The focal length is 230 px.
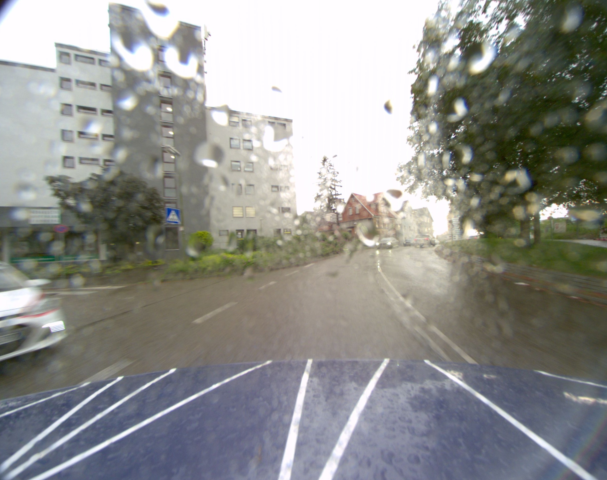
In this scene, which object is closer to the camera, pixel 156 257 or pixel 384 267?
pixel 384 267

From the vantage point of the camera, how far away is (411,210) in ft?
173

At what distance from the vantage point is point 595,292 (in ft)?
16.6

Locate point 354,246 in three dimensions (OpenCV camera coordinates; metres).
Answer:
(5.78, 0.74, 25.53)

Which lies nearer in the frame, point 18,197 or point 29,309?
point 29,309

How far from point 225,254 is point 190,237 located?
40.4 feet

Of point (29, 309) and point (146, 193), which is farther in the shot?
point (146, 193)

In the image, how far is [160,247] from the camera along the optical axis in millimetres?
24061

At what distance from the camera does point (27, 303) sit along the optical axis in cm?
354

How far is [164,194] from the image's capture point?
80.8 feet

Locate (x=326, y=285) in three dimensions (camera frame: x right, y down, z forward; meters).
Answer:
(0.87, 1.66, 8.31)

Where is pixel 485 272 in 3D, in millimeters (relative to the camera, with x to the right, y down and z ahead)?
(7373, 1319, 8928)

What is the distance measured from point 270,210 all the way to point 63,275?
18.9m

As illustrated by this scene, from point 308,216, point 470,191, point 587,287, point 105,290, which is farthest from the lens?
point 308,216

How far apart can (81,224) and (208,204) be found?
10560 millimetres

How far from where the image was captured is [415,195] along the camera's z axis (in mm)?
15949

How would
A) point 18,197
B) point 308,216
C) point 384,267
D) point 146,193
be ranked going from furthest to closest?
point 308,216, point 18,197, point 146,193, point 384,267

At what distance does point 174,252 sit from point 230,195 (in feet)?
28.7

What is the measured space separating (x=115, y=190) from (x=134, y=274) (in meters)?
4.96

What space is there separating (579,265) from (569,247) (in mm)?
13842

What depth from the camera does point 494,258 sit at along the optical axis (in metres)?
9.98

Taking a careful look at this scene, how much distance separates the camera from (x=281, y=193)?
1148 inches

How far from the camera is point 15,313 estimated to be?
10.8 ft
